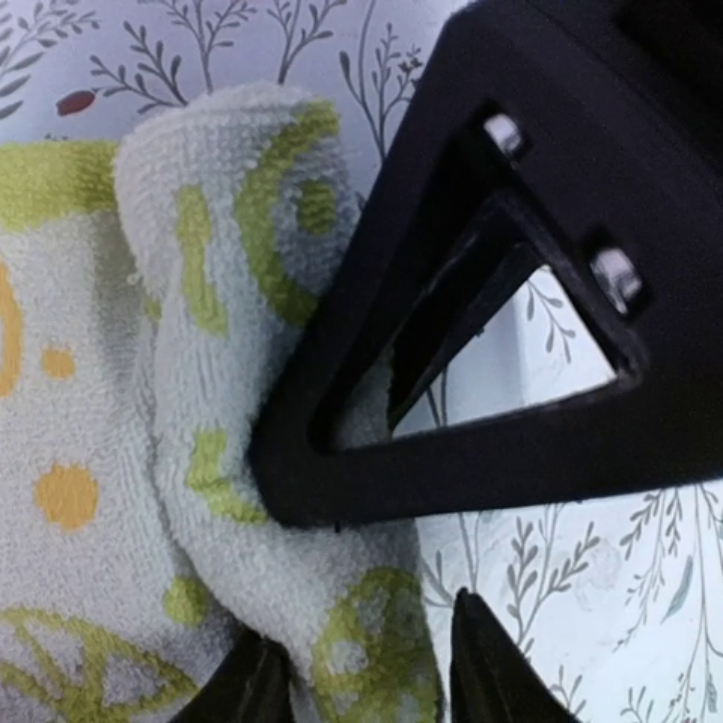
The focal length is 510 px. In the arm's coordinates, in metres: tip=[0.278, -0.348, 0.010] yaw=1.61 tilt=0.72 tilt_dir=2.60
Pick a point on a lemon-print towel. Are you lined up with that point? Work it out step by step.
Lemon-print towel: pixel (104, 302)
Going straight down, the gripper lands at: (376, 614)
Gap right in the image ≈ -0.052 m
Gap up in the image ≈ 0.060 m
Image right, in the arm's axes = (cos(yaw), sin(yaw)) = (cos(1.61), sin(1.61)) = (-0.039, 0.999)
Image up, in the arm's axes = (-sin(yaw), cos(yaw)) = (-0.999, -0.039)
Move = gap right × image right + gap up × image up = -0.052 × (-0.039, 0.999) + 0.060 × (-0.999, -0.039) = (-0.058, -0.054) m
Target = tip + move = (0.278, -0.348) + (-0.058, -0.054) = (0.220, -0.402) m
Distance to move = √((-0.058)² + (-0.054)²) = 0.079 m
Lined up (within 0.02 m)? 0.079 ≥ 0.02, so no
